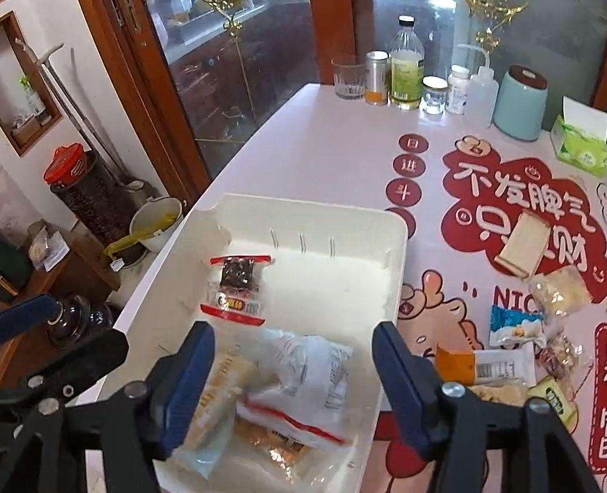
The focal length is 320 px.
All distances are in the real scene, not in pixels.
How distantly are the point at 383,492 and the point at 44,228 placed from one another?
1421 mm

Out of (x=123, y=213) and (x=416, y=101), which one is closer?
(x=416, y=101)

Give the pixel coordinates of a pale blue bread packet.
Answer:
[209, 405]

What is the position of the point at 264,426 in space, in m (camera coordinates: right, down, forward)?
(-0.032, 0.152, 0.235)

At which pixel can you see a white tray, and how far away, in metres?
[307,208], 0.347 metres

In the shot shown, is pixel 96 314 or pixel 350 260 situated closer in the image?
pixel 350 260

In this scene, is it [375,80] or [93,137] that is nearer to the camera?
[375,80]

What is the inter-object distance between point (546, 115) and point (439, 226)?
17.71 inches

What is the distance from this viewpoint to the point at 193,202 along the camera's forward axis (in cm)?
138.1

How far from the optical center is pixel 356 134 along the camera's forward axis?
55.5 cm

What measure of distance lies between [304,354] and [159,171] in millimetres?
1237

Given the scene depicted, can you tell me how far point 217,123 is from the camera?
1.01m

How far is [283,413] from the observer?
22.8 centimetres

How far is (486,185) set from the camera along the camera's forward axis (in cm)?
44.5

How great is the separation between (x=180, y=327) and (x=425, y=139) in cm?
50.9

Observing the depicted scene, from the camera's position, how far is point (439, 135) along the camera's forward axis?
0.53 m

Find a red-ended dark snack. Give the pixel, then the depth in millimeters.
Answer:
(237,286), 365 millimeters

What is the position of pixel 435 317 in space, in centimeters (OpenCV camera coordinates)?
(15.1, 8.1, 33.2)

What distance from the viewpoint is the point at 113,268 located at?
1132 mm

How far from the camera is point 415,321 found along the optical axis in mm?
333
